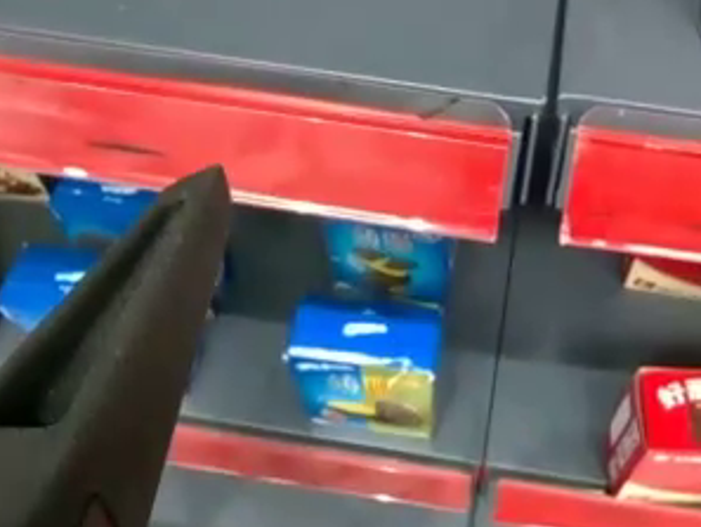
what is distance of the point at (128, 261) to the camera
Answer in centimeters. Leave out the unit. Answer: 10
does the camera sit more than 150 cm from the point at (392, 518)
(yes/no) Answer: No.
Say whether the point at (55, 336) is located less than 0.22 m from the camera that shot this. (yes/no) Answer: Yes.
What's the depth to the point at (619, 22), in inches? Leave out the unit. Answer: 9
